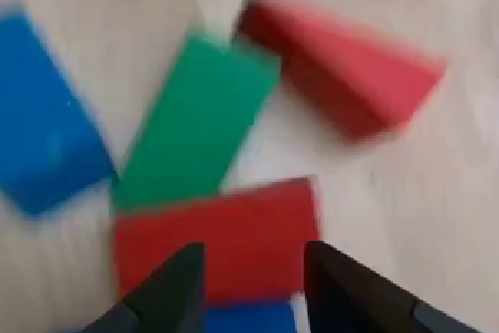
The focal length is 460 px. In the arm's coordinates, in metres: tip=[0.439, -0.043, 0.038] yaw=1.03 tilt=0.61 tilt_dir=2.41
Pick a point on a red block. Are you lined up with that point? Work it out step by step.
Red block: at (215, 237)
Where the gripper would land if lowered straight down: (242, 261)
Offset right in the picture: about -0.006 m
Offset up in the picture: about 0.007 m
Picture right, in the arm's axes = (cos(yaw), sin(yaw)) = (cos(1.03), sin(1.03)) = (0.515, 0.857)
Picture up, in the arm's axes = (-sin(yaw), cos(yaw)) = (-0.857, 0.515)
Move = offset right * picture right + offset up * picture up = -0.006 * (0.515, 0.857) + 0.007 * (-0.857, 0.515) = (-0.009, -0.002) m
Target = tip + move = (0.439, -0.043) + (-0.009, -0.002) = (0.430, -0.045) m
Length of the move = sqrt((-0.009)^2 + (-0.002)^2) = 0.009 m
Lined up (within 0.02 m)? 0.009 < 0.02, so yes
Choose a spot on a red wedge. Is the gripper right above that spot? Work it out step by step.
Red wedge: at (340, 61)
Where the gripper would land if lowered straight down: (242, 261)
Offset right in the picture: about 0.028 m
Offset up in the picture: about 0.058 m
Picture right, in the arm's axes = (cos(yaw), sin(yaw)) = (cos(1.03), sin(1.03)) = (0.515, 0.857)
Picture up, in the arm's axes = (-sin(yaw), cos(yaw)) = (-0.857, 0.515)
Move = offset right * picture right + offset up * picture up = 0.028 * (0.515, 0.857) + 0.058 * (-0.857, 0.515) = (-0.035, 0.054) m
Target = tip + move = (0.439, -0.043) + (-0.035, 0.054) = (0.404, 0.011) m
Length of the move = sqrt((-0.035)^2 + 0.054^2) = 0.064 m
Lined up (within 0.02 m)? 0.064 >= 0.02, so no
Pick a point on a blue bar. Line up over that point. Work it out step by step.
Blue bar: at (22, 105)
Where the gripper would land if lowered straight down: (242, 261)
Offset right in the picture: about -0.061 m
Offset up in the picture: about 0.041 m
Picture right, in the arm's axes = (cos(yaw), sin(yaw)) = (cos(1.03), sin(1.03)) = (0.515, 0.857)
Picture up, in the arm's axes = (-sin(yaw), cos(yaw)) = (-0.857, 0.515)
Move = offset right * picture right + offset up * picture up = -0.061 * (0.515, 0.857) + 0.041 * (-0.857, 0.515) = (-0.067, -0.031) m
Target = tip + move = (0.439, -0.043) + (-0.067, -0.031) = (0.372, -0.074) m
Length of the move = sqrt((-0.067)^2 + (-0.031)^2) = 0.074 m
Lined up before the move (within 0.02 m)? 0.074 >= 0.02, so no
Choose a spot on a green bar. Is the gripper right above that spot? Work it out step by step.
Green bar: at (195, 121)
Where the gripper would land if lowered straight down: (242, 261)
Offset right in the picture: about -0.012 m
Offset up in the picture: about 0.042 m
Picture right, in the arm's axes = (cos(yaw), sin(yaw)) = (cos(1.03), sin(1.03)) = (0.515, 0.857)
Picture up, in the arm's axes = (-sin(yaw), cos(yaw)) = (-0.857, 0.515)
Move = offset right * picture right + offset up * picture up = -0.012 * (0.515, 0.857) + 0.042 * (-0.857, 0.515) = (-0.042, 0.011) m
Target = tip + move = (0.439, -0.043) + (-0.042, 0.011) = (0.397, -0.032) m
Length of the move = sqrt((-0.042)^2 + 0.011^2) = 0.043 m
Lined up (within 0.02 m)? 0.043 >= 0.02, so no
